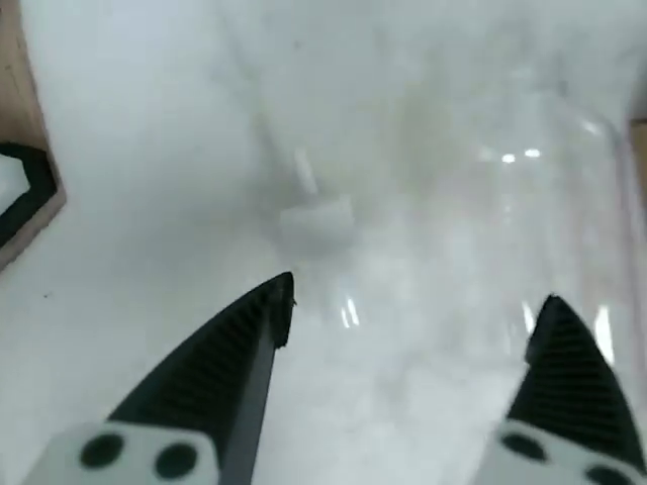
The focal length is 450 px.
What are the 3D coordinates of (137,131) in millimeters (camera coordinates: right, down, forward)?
(-70, -40, 163)

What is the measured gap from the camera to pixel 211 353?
102 mm

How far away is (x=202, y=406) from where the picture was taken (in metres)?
0.088

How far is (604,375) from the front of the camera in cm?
9.5

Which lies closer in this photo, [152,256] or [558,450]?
[558,450]

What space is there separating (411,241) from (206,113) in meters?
0.089

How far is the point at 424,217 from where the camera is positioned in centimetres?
17.4

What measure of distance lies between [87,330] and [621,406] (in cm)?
16.3

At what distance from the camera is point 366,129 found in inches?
6.70

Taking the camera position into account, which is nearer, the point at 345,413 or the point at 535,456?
the point at 535,456

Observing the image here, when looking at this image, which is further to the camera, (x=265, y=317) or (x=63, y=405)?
(x=63, y=405)

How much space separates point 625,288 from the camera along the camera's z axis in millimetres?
178

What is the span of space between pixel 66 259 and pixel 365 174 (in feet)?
0.367

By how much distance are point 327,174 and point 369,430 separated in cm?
10.0

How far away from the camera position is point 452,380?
0.584 feet

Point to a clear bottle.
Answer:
[475,223]

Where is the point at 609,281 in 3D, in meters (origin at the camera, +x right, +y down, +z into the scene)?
(0.107, 0.015, 0.177)

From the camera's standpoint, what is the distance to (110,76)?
0.528ft
